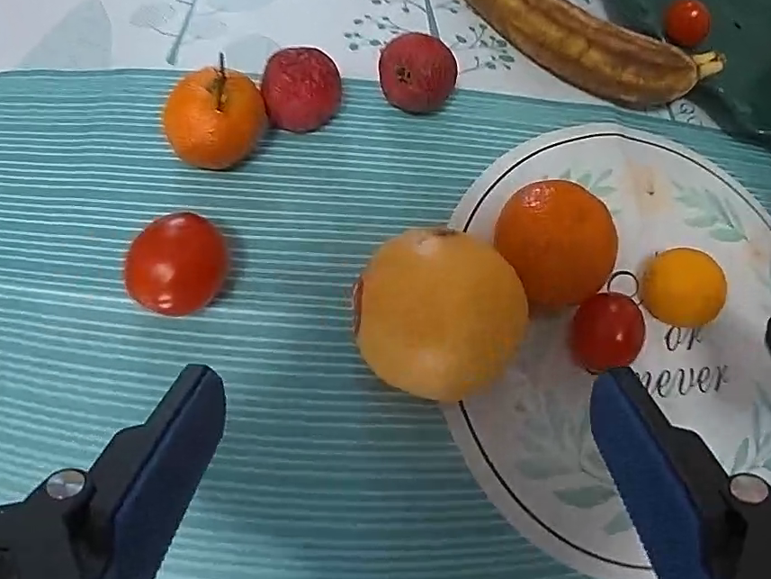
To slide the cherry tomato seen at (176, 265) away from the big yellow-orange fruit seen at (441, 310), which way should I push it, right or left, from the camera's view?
left

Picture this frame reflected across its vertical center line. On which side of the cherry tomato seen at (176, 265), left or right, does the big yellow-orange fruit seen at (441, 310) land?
left

